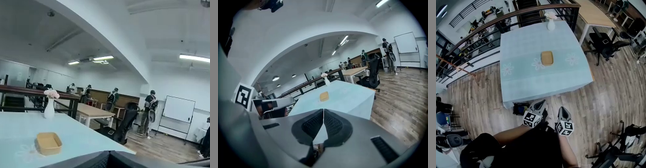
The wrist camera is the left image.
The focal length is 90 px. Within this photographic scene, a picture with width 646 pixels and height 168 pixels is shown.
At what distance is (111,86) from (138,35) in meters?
3.159

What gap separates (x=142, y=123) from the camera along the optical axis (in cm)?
319.2

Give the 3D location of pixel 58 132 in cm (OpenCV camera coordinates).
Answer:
(-34.7, 33.7, 58.2)

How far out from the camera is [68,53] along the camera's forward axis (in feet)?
19.193

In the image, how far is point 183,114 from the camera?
311.7cm

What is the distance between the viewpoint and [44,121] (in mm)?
714

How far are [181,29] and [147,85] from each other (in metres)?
2.588

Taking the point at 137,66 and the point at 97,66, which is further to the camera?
the point at 97,66

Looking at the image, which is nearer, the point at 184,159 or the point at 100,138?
the point at 100,138

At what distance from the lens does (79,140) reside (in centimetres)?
54.3

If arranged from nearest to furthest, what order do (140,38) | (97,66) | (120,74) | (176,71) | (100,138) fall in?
(100,138)
(140,38)
(176,71)
(120,74)
(97,66)

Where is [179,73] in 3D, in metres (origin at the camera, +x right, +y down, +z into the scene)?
(3.323, -0.629, 3.682)

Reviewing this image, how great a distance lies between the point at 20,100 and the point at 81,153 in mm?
6227

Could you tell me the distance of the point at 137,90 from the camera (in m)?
4.548

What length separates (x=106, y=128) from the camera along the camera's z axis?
68.18 inches

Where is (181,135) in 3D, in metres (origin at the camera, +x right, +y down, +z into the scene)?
(3.308, 2.042, 2.940)

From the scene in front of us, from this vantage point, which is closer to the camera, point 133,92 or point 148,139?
point 148,139

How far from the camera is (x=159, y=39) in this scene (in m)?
2.960

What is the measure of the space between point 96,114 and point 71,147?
3.837 feet

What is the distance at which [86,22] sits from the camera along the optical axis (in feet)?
4.574

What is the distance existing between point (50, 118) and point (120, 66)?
16.554ft

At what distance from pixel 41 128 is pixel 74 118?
0.850 meters

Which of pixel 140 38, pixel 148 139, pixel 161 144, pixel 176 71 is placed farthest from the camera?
pixel 176 71
